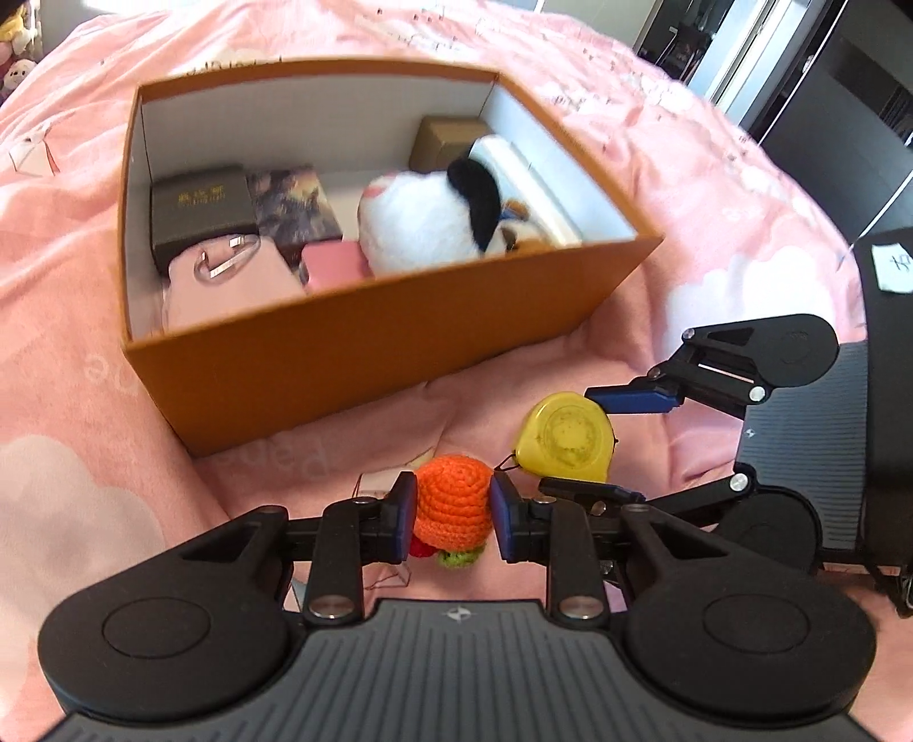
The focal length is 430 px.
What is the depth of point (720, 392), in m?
0.157
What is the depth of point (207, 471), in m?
0.193
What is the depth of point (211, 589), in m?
0.056
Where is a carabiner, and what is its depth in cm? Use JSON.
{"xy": [221, 270], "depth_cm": 20.8}
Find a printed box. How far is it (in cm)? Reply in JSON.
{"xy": [291, 200], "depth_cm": 26.7}
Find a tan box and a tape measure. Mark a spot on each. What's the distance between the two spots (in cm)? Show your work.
Tan box: at (445, 140), depth ≈ 30.4 cm
Tape measure: at (565, 437), depth ≈ 21.3 cm
Difference in the image plane ≈ 23.2 cm
Depth difference = 30.4 - 21.3 = 9.1 cm
Total distance = √(difference in the image plane² + depth difference²) = √(23.2² + 9.1²) = 24.9 cm
